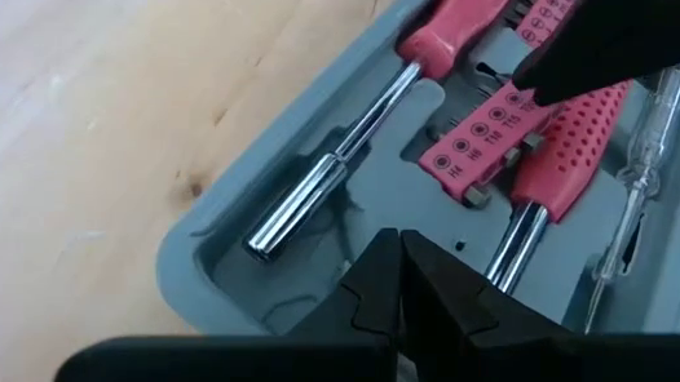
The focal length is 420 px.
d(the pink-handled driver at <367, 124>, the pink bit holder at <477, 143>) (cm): 3.4
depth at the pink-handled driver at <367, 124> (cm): 12.1
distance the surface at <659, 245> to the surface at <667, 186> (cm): 2.4
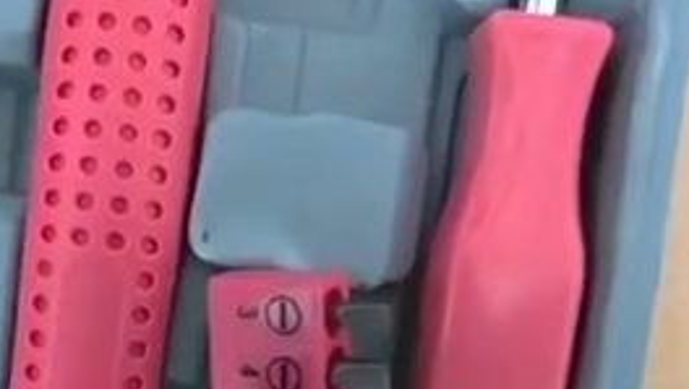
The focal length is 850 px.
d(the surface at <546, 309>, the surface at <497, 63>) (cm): 3.2
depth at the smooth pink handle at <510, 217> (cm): 11.0
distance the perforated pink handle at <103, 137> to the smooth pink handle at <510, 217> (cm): 5.3
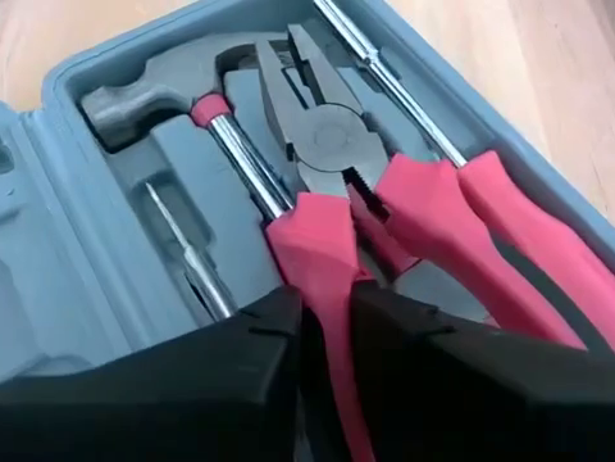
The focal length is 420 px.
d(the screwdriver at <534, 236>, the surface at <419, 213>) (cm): 3.2
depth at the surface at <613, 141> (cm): 15.9
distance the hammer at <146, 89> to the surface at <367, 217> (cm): 7.9
